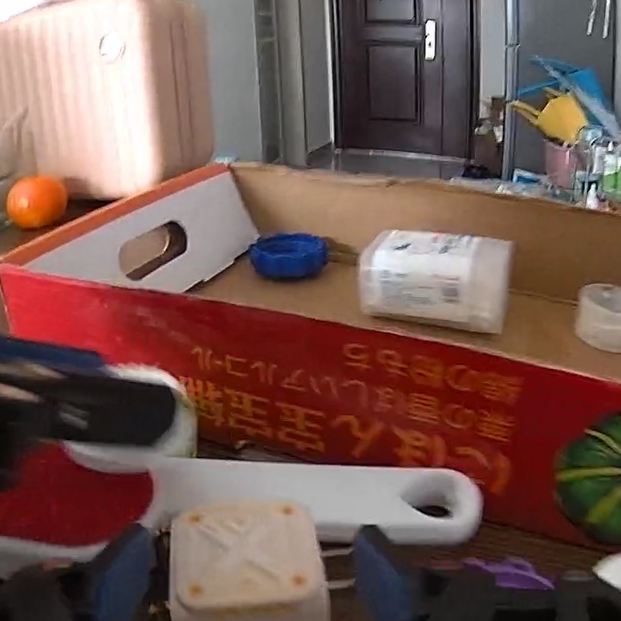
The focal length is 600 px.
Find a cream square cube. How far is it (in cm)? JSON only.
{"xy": [248, 595], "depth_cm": 13.5}
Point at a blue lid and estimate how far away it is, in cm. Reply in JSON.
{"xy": [286, 257], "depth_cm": 38.4}
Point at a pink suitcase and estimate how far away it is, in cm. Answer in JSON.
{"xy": [83, 99], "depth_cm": 54.2}
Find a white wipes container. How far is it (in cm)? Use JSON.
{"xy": [436, 281], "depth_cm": 31.0}
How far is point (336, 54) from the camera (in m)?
4.14
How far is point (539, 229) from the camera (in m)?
0.34
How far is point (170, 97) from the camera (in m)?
0.55
